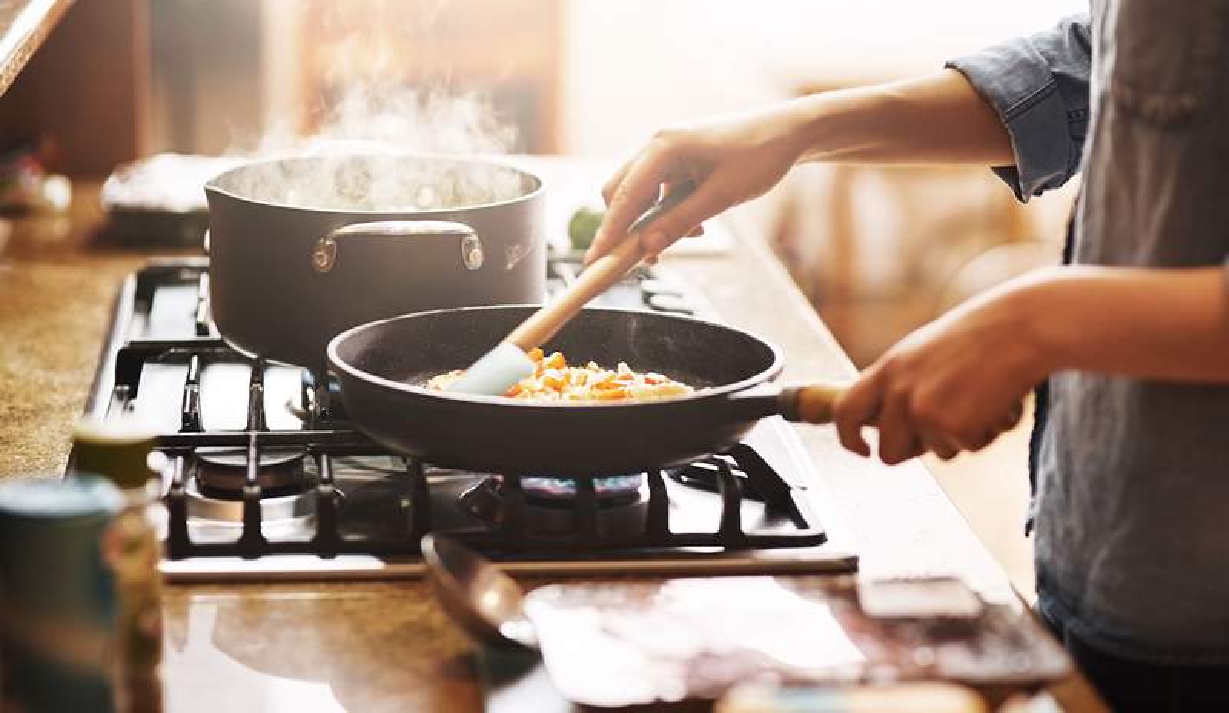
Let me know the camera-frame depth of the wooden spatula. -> 1.55 metres.
